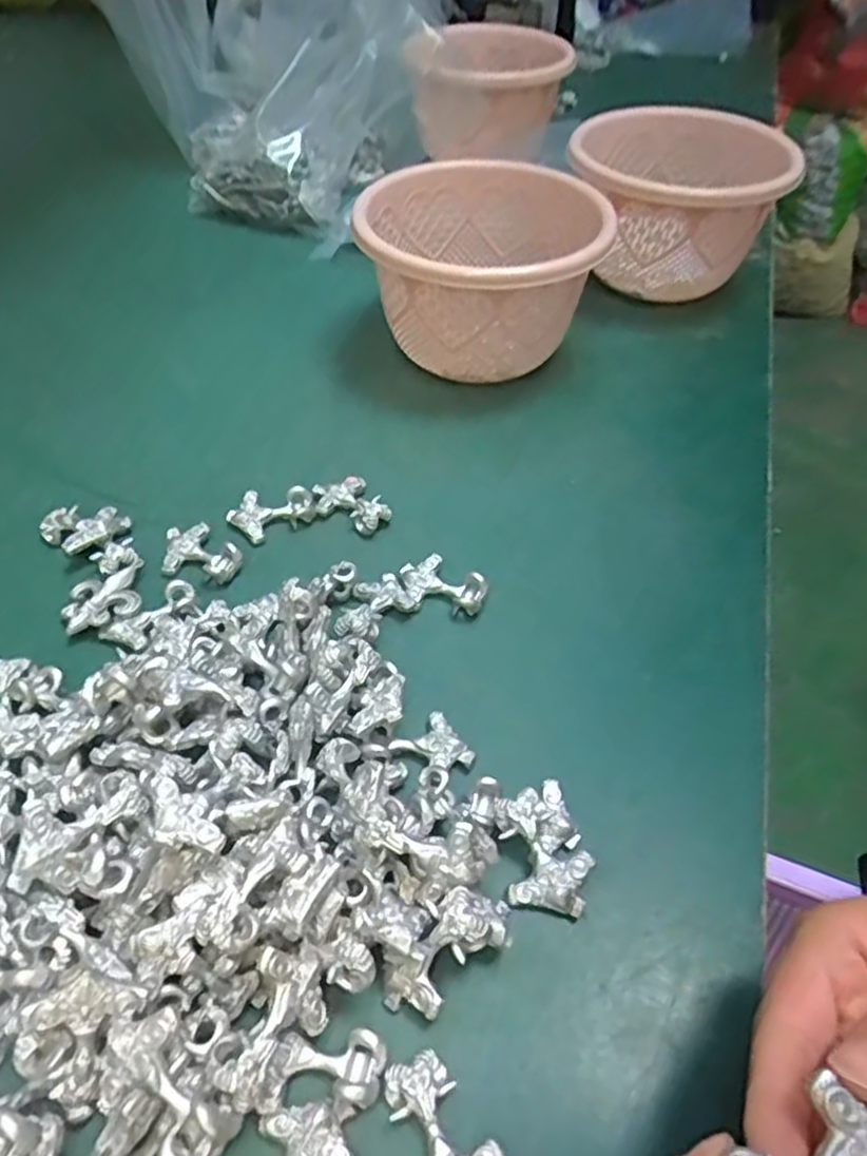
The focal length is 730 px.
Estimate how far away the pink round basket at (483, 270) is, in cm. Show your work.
Opposite edges: (351, 230), (616, 230)
Physical size ≈ 16.0 cm
Size in pixels = 616 - 351 = 265 px
Distance from the camera = focal length * physical size / size in pixels = 730 * 16.0 / 265 = 44.1 cm
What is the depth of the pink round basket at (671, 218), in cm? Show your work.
Opposite edges: (567, 160), (803, 160)
Physical size ≈ 17.4 cm
Size in pixels = 803 - 567 = 236 px
Distance from the camera = focal length * physical size / size in pixels = 730 * 17.4 / 236 = 53.8 cm
